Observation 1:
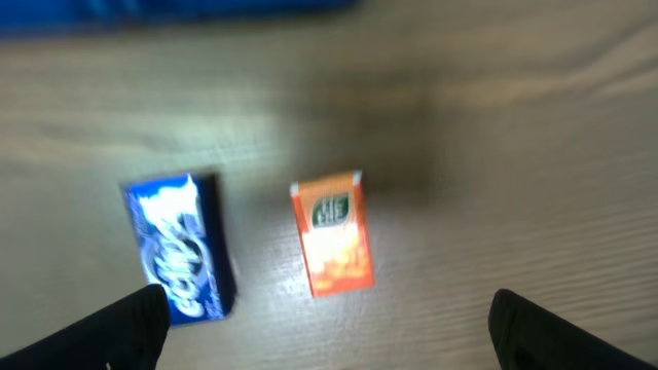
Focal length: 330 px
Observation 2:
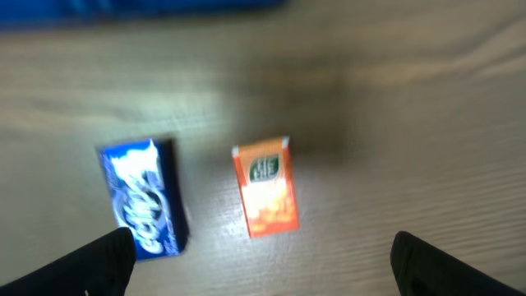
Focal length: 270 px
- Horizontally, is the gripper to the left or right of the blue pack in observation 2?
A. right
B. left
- A
